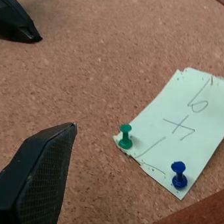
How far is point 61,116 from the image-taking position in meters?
0.163

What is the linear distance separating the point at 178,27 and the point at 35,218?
20.7 centimetres

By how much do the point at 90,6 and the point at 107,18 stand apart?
34 millimetres

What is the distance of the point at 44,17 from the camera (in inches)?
9.91

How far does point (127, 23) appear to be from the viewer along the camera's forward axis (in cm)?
23.7

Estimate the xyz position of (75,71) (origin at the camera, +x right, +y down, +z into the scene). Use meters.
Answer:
(-0.027, -0.030, 0.192)

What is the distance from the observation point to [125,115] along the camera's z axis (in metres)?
0.160

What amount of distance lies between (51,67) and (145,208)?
4.92 inches

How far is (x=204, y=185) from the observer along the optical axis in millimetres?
125

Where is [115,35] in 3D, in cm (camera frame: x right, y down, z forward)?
(0.3, -6.7, 22.3)

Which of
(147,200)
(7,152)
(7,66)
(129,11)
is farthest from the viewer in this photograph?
(129,11)

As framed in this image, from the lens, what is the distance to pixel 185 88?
6.62 inches

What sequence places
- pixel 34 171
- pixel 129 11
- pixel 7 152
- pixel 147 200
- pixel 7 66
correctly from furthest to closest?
pixel 129 11
pixel 7 66
pixel 7 152
pixel 147 200
pixel 34 171

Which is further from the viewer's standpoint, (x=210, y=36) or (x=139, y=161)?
(x=210, y=36)

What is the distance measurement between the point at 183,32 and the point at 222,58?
0.149 feet

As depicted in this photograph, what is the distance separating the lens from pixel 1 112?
0.168 metres

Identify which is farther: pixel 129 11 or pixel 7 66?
pixel 129 11

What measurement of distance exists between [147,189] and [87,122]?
0.181 ft

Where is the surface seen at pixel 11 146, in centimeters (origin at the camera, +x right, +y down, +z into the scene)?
(-5.6, 1.9, 14.9)

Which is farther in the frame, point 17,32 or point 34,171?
point 17,32

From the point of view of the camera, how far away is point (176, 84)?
0.173 meters

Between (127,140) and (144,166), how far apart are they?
0.017 meters

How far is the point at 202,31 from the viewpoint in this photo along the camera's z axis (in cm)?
22.1
